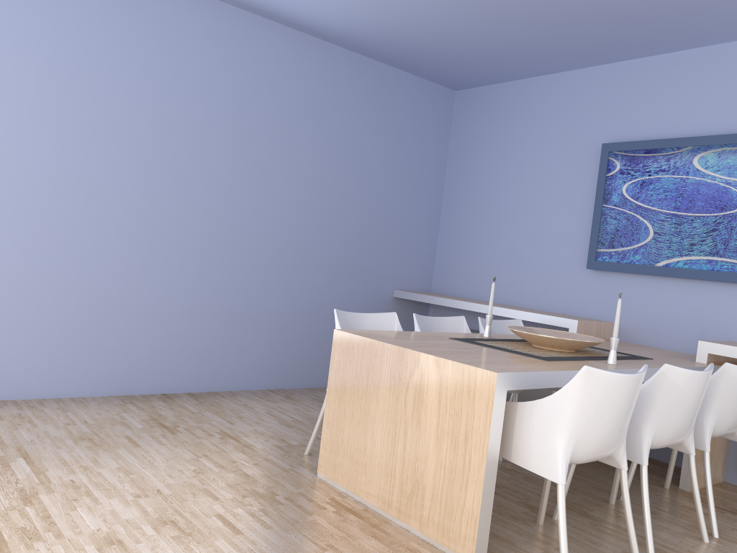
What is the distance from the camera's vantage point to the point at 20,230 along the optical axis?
146 inches

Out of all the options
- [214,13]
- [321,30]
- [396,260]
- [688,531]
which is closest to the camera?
[688,531]

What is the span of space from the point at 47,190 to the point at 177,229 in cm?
83

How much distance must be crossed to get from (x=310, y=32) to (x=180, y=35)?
1.01m

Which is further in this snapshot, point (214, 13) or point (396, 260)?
point (396, 260)

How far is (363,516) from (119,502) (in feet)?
3.21

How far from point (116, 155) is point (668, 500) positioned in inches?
148

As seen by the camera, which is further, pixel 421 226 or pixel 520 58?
pixel 421 226

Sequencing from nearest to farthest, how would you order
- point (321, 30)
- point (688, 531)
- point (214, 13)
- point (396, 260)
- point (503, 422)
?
1. point (503, 422)
2. point (688, 531)
3. point (214, 13)
4. point (321, 30)
5. point (396, 260)

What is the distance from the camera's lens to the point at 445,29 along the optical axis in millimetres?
4362

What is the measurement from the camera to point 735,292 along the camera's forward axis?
3874mm

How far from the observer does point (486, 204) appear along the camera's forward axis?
544cm

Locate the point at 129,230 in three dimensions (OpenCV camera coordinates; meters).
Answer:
(-1.54, -0.30, 4.10)

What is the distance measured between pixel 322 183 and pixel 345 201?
0.87ft

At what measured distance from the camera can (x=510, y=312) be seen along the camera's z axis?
459 centimetres

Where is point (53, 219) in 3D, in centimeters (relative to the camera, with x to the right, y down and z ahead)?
(-188, -34, 381)

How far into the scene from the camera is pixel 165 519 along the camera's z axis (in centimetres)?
242

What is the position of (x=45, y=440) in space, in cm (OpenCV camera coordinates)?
(-159, 80, 314)

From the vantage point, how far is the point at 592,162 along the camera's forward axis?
4.69 meters

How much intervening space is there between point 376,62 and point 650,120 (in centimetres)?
216

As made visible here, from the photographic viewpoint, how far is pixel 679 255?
4081 mm

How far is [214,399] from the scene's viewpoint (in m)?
4.36

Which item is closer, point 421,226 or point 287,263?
point 287,263
